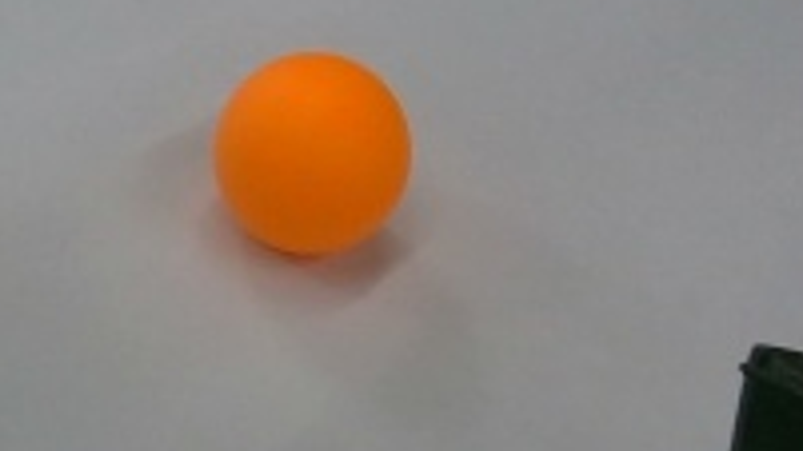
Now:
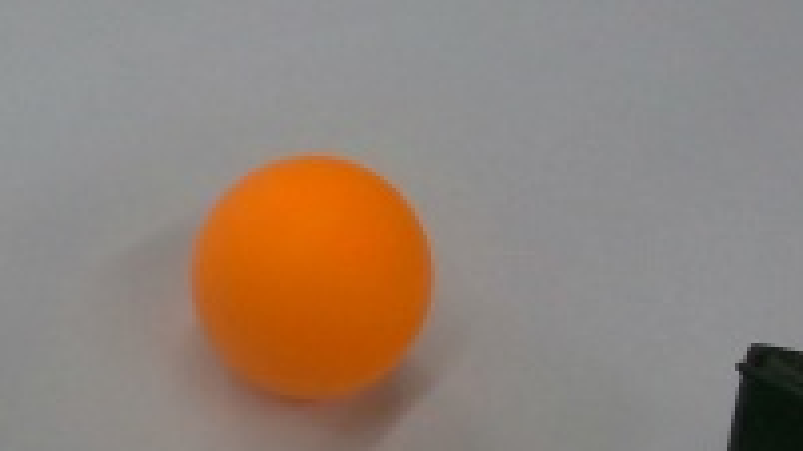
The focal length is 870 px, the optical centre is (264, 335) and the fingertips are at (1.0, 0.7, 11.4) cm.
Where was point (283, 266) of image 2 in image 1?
[291, 138]
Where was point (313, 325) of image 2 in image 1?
[316, 184]
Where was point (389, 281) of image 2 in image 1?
[377, 155]
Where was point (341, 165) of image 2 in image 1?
[336, 60]
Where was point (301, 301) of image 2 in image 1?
[306, 165]
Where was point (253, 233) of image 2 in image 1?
[263, 118]
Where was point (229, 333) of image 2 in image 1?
[244, 200]
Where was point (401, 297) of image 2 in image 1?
[387, 168]
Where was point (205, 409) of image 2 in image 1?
[223, 270]
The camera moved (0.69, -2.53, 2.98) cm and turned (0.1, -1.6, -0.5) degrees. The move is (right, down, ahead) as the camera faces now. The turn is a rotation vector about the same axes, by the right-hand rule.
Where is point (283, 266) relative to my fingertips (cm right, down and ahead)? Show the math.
Match in image 1: (291, 138)
Lens distortion: small
Without the rotation = (291, 138) rotated by (-0.1, 1.6, 0.5) degrees = (317, 140)
Disparity in y = 140 - 266 = -126 px
Pixels from centre = 140 - 335 = -195 px
Depth = (focal length × move down - pixels from centre × move ahead) / disparity = (870 × (-2.53) - (-195) × 2.98) / (-126) = (-2201.1 - (-581.1)) / (-126) = -1620 / (-126) = 12.9 cm
Right of the camera = (x - centre x) × depth / focal length = (283 - 264) × 12.9 / 870 = 0.3 cm
Down from the camera = (y - centre y) × depth / focal length = (266 - 335) × 12.9 / 870 = -1.0 cm
From the fingertips = (right, down, depth) - fingertips = (0.3, -1.0, 12.9) - (1.0, 0.7, 11.4) = (-0.7, -1.7, 1.5) cm
Between the fingers? no
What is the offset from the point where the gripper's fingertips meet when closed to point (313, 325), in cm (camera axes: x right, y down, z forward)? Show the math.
Match in image 1: (316, 184)
Lens distortion: small
Without the rotation = (316, 184) rotated by (-0.1, 1.6, 0.5) degrees = (342, 186)
Disparity in y = 186 - 325 = -139 px
Pixels from centre = 186 - 335 = -149 px
Depth = (focal length × move down - pixels from centre × move ahead) / disparity = (870 × (-2.53) - (-149) × 2.98) / (-139) = (-2201.1 - (-444.02)) / (-139) = -1757.08 / (-139) = 12.6 cm
Right of the camera = (x - centre x) × depth / focal length = (313 - 264) × 12.6 / 870 = 0.7 cm
Down from the camera = (y - centre y) × depth / focal length = (325 - 335) × 12.6 / 870 = -0.1 cm
From the fingertips = (right, down, depth) - fingertips = (0.7, -0.1, 12.6) - (1.0, 0.7, 11.4) = (-0.3, -0.8, 1.2) cm
Between the fingers? no
